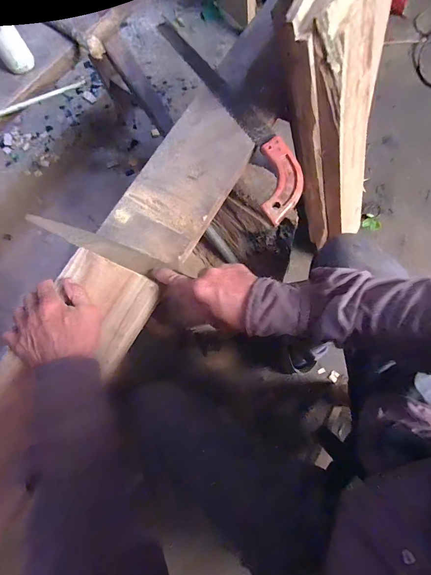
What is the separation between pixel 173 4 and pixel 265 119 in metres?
1.337

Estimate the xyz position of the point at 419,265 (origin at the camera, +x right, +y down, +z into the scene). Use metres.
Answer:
(0.668, -0.073, 0.968)

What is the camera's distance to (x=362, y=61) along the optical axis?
47.5cm

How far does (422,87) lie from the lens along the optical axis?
3.672ft

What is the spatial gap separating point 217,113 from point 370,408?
0.548 m

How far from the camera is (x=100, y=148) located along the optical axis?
112.0cm

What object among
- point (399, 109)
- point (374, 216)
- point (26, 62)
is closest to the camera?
point (26, 62)

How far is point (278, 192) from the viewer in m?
0.471

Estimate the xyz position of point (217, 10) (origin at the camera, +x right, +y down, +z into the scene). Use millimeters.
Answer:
(7, -1198, 1284)

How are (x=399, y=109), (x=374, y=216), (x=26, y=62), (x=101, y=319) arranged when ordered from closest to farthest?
(x=101, y=319), (x=26, y=62), (x=374, y=216), (x=399, y=109)

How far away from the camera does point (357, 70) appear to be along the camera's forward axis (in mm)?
471

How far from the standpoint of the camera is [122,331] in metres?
0.403

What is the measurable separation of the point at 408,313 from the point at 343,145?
0.385m

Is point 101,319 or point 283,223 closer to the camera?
point 101,319

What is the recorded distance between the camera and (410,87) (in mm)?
1162

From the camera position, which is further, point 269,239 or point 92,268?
point 269,239

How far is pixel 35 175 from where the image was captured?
1087mm

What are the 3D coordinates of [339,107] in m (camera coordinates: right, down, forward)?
(0.197, -0.285, 0.471)

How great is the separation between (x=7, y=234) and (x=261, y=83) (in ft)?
3.060

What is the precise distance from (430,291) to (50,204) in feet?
3.526

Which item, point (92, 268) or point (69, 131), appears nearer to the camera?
point (92, 268)

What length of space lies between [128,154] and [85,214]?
0.285m

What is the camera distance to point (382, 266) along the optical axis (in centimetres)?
45.5
